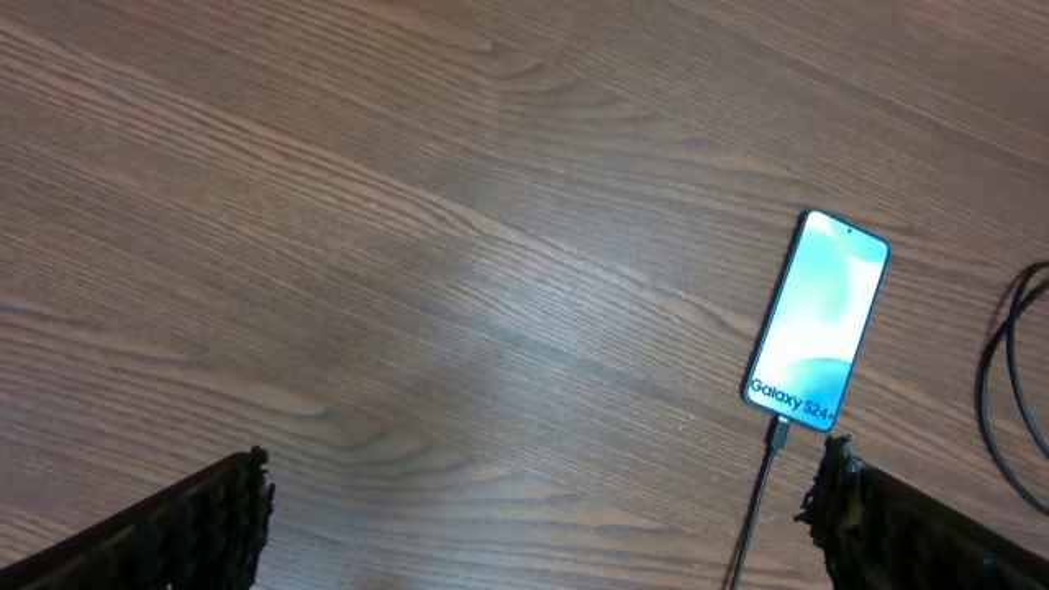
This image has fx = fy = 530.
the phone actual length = 15.5 centimeters.
